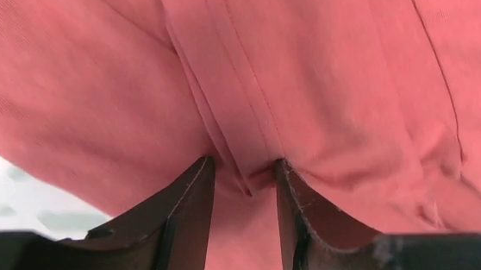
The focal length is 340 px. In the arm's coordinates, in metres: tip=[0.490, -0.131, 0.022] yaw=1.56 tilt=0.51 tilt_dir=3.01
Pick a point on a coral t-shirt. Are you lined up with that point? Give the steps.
Coral t-shirt: pixel (325, 28)
Going straight down, the gripper lands at: (243, 163)
Gap right in the picture: about 0.031 m
Gap up in the picture: about 0.058 m
Picture right, in the arm's axes = (cos(yaw), sin(yaw)) = (cos(1.56), sin(1.56)) = (0.011, 1.000)
Picture up, in the arm's axes = (-sin(yaw), cos(yaw)) = (-1.000, 0.011)
Move = gap right * picture right + gap up * picture up = 0.031 * (0.011, 1.000) + 0.058 * (-1.000, 0.011) = (-0.058, 0.032) m
Target = tip + move = (0.490, -0.131) + (-0.058, 0.032) = (0.432, -0.099) m
Length of the move = sqrt((-0.058)^2 + 0.032^2) = 0.066 m
Lined up (within 0.02 m)? 0.066 >= 0.02, so no
